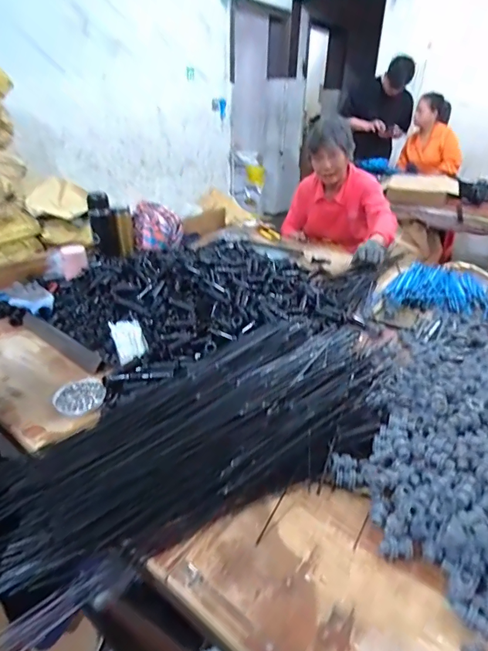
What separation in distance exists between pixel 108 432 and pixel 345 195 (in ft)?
4.386

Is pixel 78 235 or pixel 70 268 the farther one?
pixel 78 235

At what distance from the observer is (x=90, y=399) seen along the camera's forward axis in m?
0.709

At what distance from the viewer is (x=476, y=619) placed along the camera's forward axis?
41.0 centimetres

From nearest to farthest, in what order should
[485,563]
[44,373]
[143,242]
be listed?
[485,563] < [44,373] < [143,242]

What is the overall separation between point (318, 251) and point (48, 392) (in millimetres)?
940

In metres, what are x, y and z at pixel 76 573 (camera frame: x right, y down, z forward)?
(-0.192, 0.284, 0.453)

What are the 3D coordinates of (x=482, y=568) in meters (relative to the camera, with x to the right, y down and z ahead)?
(0.263, 0.269, 0.437)

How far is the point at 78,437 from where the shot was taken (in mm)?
608

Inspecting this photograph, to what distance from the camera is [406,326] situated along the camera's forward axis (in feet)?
3.079

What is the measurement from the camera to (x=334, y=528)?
0.514 metres

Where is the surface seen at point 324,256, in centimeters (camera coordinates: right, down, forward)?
(27.1, -23.4, 133.9)

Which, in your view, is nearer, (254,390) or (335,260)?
(254,390)

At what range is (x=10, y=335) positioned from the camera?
886 mm

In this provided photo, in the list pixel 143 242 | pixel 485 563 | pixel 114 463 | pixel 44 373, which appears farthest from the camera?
pixel 143 242

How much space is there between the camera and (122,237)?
124.5 cm

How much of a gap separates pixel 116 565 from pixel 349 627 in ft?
0.885

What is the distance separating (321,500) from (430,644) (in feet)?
0.608

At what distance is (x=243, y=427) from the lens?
0.575 metres

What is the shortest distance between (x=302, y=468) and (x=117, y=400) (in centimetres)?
34.5

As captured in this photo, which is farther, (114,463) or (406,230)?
(406,230)

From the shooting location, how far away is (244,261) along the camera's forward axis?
1128mm

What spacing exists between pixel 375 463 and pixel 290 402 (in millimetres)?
148
